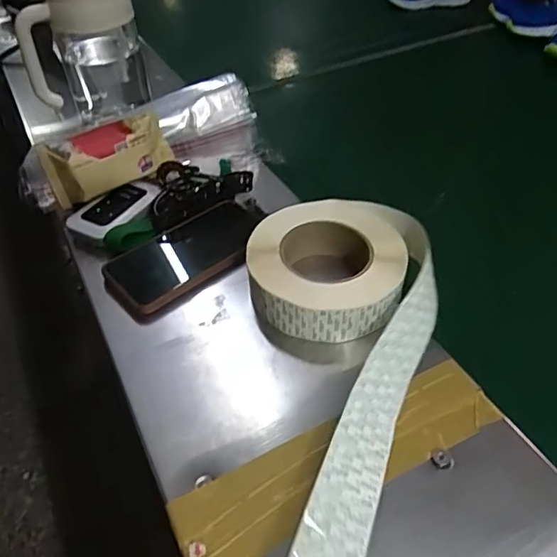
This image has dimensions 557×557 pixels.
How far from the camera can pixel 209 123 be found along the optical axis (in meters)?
0.626

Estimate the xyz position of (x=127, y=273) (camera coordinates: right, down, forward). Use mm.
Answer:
(-141, -5, 489)

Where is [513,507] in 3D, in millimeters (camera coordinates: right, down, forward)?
(153, 149, 342)

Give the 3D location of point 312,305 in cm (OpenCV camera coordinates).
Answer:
(2.7, 2.1, 41.4)

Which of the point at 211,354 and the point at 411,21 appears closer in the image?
the point at 211,354

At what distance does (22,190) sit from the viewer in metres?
0.580

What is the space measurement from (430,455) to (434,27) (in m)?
1.151

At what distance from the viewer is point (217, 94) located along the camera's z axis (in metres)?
0.644

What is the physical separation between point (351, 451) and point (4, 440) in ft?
3.486

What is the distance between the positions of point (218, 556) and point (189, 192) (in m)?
0.347

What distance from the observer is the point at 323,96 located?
879 mm

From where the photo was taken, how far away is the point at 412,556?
0.321m

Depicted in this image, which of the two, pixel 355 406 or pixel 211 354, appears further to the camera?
pixel 211 354

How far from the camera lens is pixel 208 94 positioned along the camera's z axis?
2.105ft

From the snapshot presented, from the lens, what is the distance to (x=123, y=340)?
17.87 inches

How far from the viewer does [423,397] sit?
398mm

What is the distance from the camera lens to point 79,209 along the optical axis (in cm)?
54.9

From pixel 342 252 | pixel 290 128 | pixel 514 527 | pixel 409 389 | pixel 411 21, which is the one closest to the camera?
pixel 514 527

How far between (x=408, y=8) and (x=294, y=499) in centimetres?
111.3

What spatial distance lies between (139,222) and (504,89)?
0.705 metres

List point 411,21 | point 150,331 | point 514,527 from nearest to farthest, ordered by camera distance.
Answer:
point 514,527 → point 150,331 → point 411,21

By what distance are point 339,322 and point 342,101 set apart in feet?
1.901
